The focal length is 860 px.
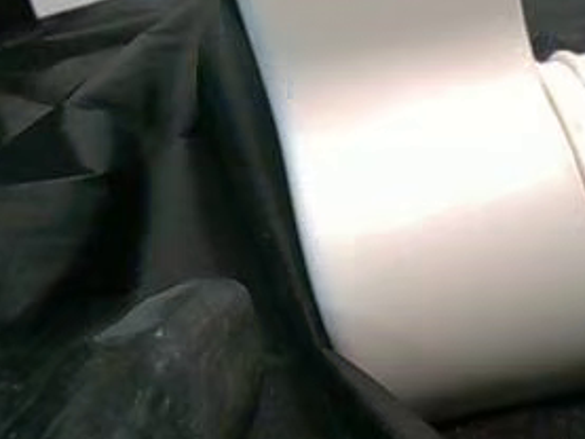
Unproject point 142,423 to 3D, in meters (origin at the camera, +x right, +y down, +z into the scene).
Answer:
(-0.012, 0.017, 0.072)

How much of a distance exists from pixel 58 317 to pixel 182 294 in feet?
0.216

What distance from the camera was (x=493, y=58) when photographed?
0.338ft

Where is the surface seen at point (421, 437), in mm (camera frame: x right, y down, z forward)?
(14, 24, 94)

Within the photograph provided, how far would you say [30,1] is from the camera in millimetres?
685

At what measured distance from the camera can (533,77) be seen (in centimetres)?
10.2

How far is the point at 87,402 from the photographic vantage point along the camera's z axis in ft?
0.235

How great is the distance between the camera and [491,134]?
10.1 cm

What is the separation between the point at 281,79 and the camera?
10.5cm

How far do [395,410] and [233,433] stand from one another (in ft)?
0.062

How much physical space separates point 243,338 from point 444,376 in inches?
0.98

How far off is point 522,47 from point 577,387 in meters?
0.044

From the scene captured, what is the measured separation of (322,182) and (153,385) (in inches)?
1.42

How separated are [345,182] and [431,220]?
0.012 m

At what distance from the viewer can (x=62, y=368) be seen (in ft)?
0.262

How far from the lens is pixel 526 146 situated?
3.86 inches

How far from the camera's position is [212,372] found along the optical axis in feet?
0.309

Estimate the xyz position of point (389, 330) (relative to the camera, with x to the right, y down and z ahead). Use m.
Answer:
(0.011, 0.013, 0.097)
